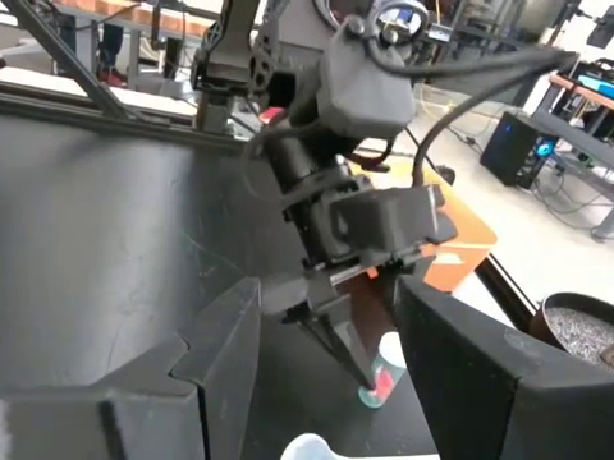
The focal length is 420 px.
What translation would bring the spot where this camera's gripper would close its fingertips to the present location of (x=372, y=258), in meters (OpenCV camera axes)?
(0.038, 0.003, 0.186)

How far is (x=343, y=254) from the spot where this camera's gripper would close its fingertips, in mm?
180

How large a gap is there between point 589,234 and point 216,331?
130.94 inches

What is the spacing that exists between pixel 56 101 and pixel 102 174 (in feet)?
0.644

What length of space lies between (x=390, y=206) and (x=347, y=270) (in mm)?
70

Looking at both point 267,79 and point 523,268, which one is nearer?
point 267,79

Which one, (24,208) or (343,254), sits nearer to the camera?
(343,254)

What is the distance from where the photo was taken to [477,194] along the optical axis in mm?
2889

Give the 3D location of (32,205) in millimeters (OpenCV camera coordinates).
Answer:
(-281, -26, 416)

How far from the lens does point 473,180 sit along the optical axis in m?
3.100

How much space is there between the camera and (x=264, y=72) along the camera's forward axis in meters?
0.310

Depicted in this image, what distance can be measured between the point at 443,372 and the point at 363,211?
0.613 feet

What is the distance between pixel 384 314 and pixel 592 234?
3011mm

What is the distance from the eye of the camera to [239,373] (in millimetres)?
81

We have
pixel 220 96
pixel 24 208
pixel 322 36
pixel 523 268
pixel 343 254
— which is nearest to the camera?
pixel 343 254

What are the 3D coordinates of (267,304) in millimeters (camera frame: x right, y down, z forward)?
(-24, 45, 252)

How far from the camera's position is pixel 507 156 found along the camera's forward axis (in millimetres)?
3220

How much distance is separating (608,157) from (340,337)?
3.354m

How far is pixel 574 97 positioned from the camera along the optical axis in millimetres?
3262

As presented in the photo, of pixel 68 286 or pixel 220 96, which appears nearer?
pixel 68 286

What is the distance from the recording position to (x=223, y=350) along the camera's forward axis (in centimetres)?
6.9

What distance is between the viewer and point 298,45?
0.324 meters

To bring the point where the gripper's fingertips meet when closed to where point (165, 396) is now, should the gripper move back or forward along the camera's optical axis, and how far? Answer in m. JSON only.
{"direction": "back", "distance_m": 0.056}

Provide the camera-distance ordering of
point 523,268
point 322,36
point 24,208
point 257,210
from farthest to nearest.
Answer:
point 523,268, point 257,210, point 24,208, point 322,36

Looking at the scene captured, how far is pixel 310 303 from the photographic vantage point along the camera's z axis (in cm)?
27.1

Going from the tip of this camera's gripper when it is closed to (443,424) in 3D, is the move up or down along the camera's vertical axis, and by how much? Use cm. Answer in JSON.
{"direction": "down", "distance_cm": 2.1}

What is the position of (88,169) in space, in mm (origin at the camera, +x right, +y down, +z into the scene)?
(-266, -74, 498)
